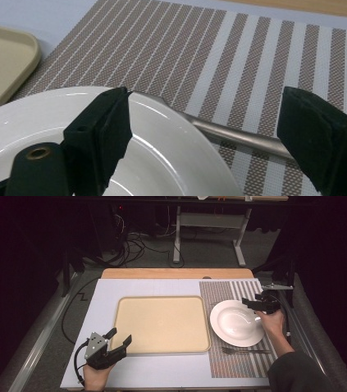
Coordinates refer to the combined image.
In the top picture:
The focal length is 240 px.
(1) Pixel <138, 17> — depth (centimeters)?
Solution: approximately 25.7 centimeters
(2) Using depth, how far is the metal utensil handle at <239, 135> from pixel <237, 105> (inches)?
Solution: approximately 1.1 inches
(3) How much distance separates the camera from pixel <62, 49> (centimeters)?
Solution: approximately 24.2 centimeters
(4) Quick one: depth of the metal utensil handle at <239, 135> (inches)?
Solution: approximately 6.6 inches
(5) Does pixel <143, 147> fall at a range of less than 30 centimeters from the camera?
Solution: yes
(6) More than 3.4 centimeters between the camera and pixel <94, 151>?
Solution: yes
